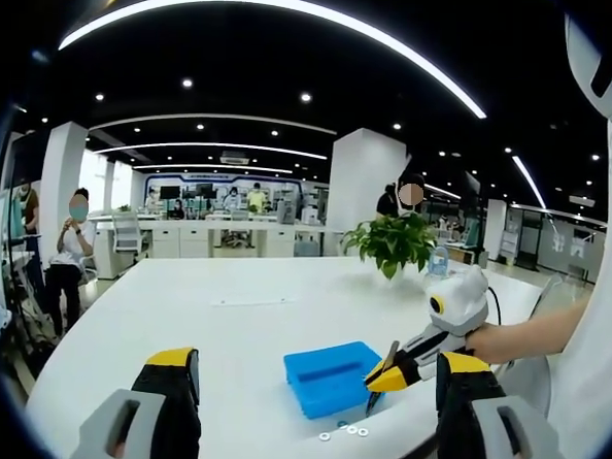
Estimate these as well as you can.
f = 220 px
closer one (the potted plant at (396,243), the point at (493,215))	The potted plant at (396,243)
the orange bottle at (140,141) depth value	No orange bottle in this image
